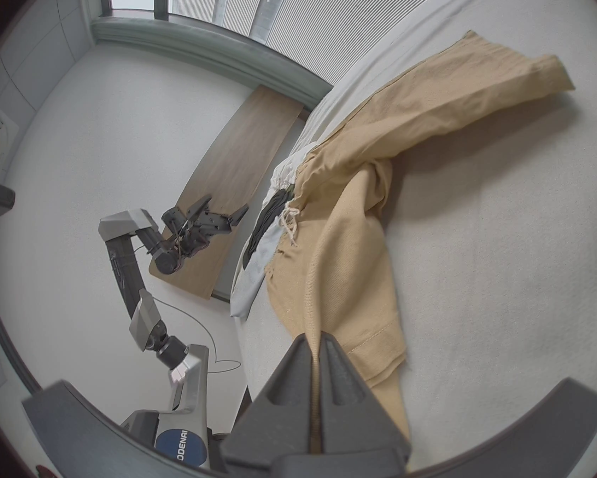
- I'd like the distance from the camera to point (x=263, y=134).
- 1.126 metres
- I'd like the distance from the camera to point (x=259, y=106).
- 1.129 metres
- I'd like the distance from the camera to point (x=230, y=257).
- 1.039 metres
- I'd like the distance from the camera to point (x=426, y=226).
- 0.114 metres
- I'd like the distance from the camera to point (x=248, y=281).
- 0.535 metres
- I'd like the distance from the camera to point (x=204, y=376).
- 0.351 metres
